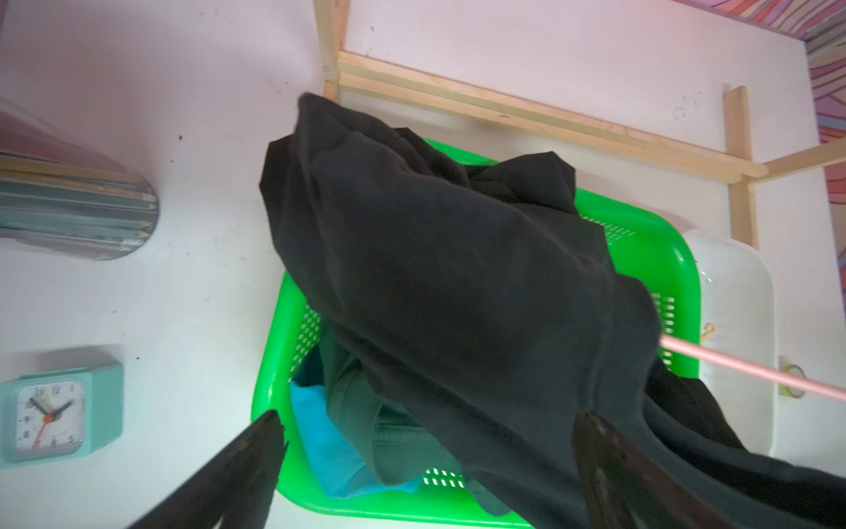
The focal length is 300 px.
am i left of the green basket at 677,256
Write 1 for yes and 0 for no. 1
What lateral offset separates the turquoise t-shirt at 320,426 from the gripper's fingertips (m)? left: 0.07 m
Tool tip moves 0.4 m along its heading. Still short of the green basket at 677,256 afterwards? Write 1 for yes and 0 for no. 0
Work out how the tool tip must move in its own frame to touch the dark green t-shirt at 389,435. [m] left: 0.02 m, down: 0.08 m, forward: 0.05 m
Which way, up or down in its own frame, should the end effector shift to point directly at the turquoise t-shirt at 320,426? down
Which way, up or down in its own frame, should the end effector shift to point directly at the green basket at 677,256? down
